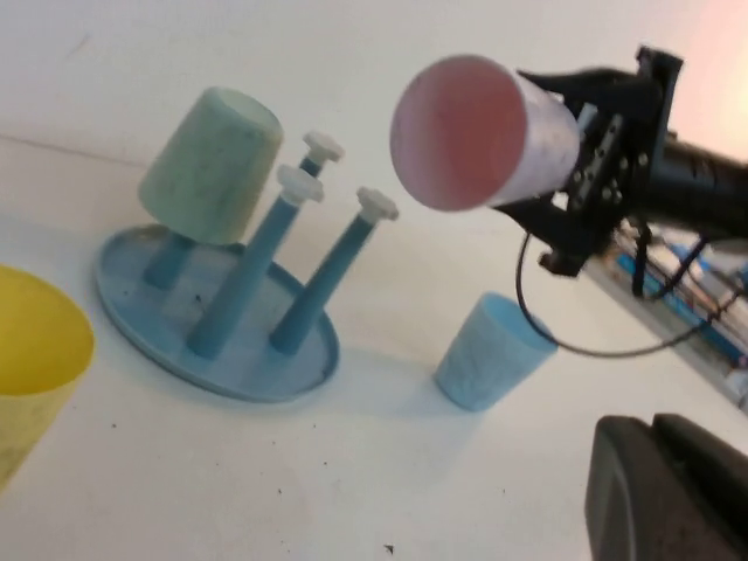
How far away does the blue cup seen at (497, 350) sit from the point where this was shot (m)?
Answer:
0.583 metres or so.
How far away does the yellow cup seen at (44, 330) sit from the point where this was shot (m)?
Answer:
0.325 metres or so.
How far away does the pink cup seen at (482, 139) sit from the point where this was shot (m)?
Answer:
0.327 metres or so.
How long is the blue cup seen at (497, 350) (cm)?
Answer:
Maybe 9.9 centimetres.
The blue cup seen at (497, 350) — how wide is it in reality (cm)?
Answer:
Approximately 6.9 centimetres.
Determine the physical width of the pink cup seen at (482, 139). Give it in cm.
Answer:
Just about 6.8 centimetres.
